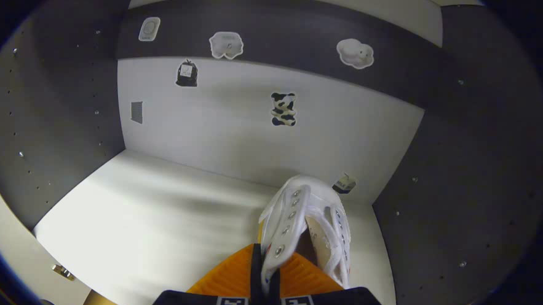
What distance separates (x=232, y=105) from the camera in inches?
10.33

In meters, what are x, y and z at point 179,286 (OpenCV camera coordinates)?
(-0.090, 0.154, 0.137)

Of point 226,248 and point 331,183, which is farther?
point 331,183

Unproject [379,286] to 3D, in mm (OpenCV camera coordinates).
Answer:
(137, 186, 160)

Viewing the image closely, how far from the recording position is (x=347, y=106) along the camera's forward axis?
24.2cm

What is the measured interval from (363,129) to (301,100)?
9.8cm

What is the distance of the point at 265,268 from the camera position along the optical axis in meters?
0.100

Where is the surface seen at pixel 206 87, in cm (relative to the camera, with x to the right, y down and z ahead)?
(-8.9, -10.4, 25.2)

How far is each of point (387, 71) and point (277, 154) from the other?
20.9 cm

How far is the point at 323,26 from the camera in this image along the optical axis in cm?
19.2

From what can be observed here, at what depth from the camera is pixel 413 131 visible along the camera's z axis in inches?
9.42

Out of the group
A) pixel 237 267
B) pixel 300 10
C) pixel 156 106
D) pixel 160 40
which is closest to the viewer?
pixel 237 267

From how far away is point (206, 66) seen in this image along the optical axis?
23.6cm

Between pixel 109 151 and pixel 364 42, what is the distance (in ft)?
1.511

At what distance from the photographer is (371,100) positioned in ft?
0.762

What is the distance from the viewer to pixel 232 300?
0.062m

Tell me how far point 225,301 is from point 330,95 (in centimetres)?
25.6

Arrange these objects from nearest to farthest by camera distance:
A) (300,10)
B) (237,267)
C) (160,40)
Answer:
1. (237,267)
2. (300,10)
3. (160,40)

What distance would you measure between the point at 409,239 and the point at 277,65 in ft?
0.991

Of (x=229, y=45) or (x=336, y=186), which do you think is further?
(x=336, y=186)

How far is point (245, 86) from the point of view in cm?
24.6

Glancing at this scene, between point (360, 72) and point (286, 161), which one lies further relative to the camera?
point (286, 161)
